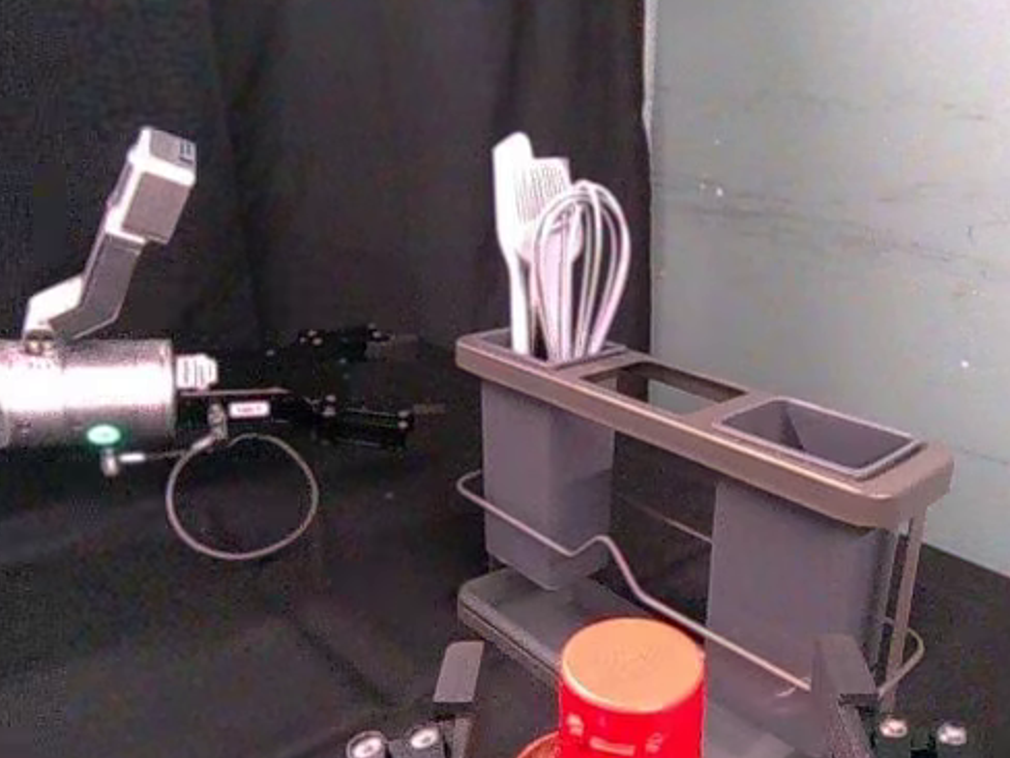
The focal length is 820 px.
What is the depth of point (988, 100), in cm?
73.5
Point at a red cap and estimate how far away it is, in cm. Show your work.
Pixel: (630, 672)
Edges: (559, 708), (701, 712)
Apparent size = √((701 − 559)² + (712 − 708)²) = 142 px
Real size ≈ 2.7 cm
Distance from the camera = focal length × real size ÷ apparent size = 820 × 2.7 ÷ 142 = 15.6 cm
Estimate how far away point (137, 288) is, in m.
0.808
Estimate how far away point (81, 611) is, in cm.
45.3
